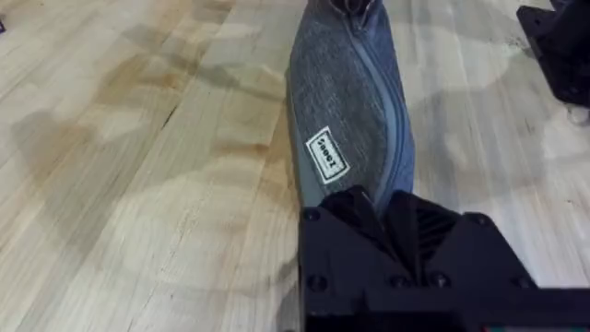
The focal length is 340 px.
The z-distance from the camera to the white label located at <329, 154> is 217 millimetres.
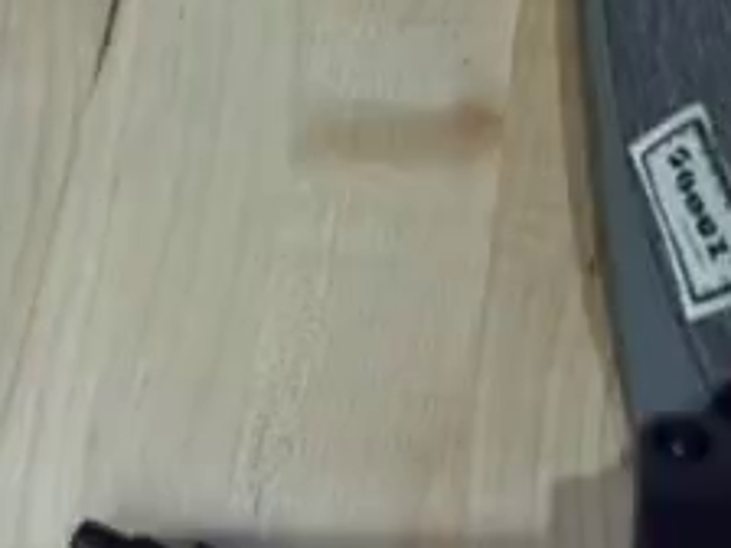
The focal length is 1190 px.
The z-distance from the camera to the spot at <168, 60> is 280 millimetres.
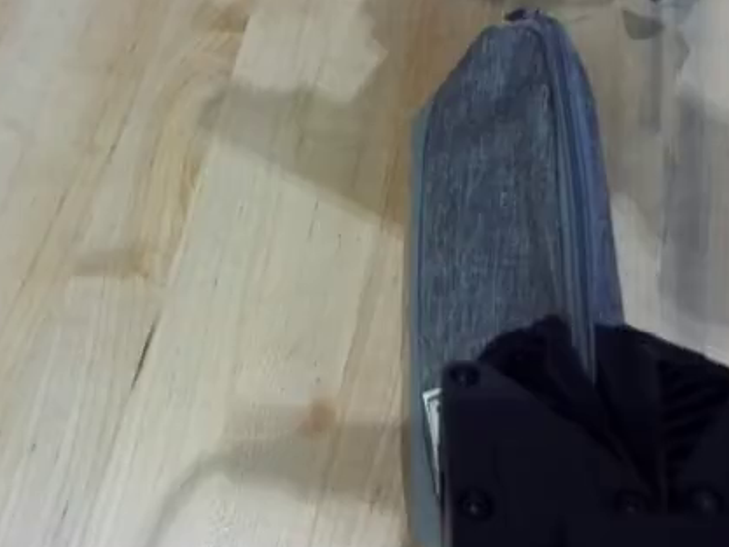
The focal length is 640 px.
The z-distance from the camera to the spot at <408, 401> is 277 millimetres.
